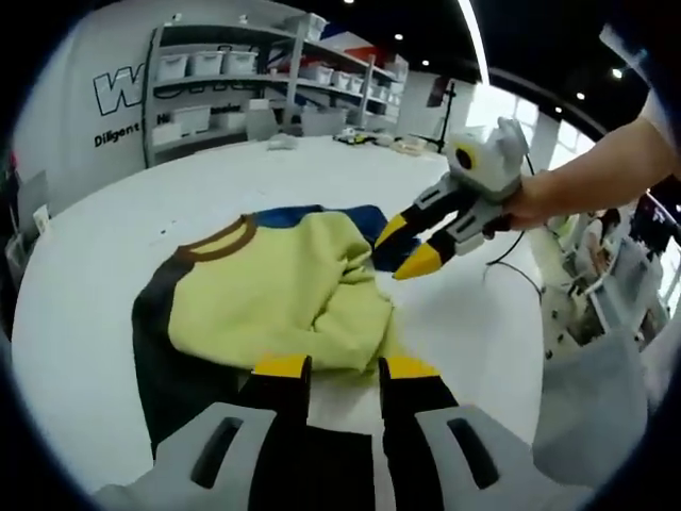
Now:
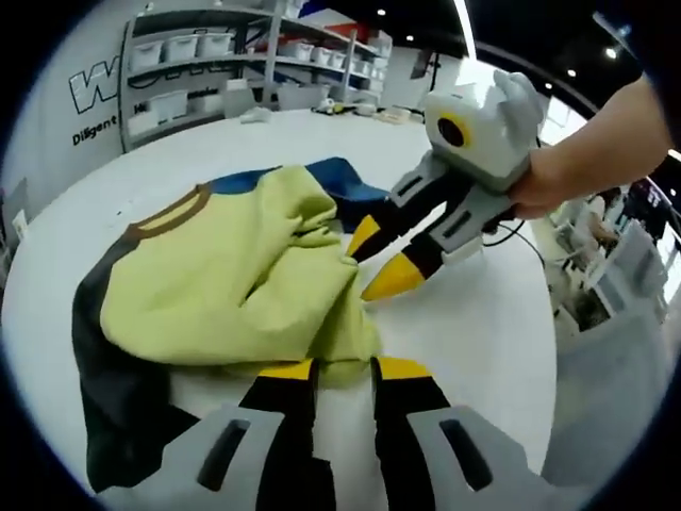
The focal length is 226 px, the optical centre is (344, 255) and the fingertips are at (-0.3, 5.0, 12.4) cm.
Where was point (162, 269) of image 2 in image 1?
[224, 293]
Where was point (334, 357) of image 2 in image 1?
[372, 365]
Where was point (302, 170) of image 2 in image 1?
[344, 217]
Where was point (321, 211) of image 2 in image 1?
[361, 253]
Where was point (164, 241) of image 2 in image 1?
[219, 266]
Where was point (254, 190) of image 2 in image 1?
[298, 226]
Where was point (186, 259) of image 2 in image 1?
[246, 285]
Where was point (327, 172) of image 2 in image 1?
[363, 219]
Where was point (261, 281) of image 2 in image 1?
[320, 313]
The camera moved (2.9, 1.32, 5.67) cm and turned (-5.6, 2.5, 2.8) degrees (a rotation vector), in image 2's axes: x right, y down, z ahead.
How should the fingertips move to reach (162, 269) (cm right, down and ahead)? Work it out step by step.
Match in image 1: (224, 293)
Lens distortion: too large to triangulate
Estimated depth ~ 15.7 cm
Right of the camera ~ -16.7 cm
Down from the camera ~ 1.4 cm
From the fingertips = (right, down, depth) - fingertips = (-16.7, 1.4, 15.7) - (-0.3, 5.0, 12.4) = (-16.4, -3.6, 3.3) cm
Between the fingers? no
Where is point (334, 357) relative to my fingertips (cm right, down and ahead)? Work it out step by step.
Match in image 1: (372, 365)
Lens distortion: too large to triangulate
Estimated depth ~ 13.4 cm
Right of the camera ~ -0.7 cm
Down from the camera ~ 6.5 cm
From the fingertips = (right, down, depth) - fingertips = (-0.7, 6.5, 13.4) - (-0.3, 5.0, 12.4) = (-0.4, 1.5, 1.0) cm
Between the fingers? maybe
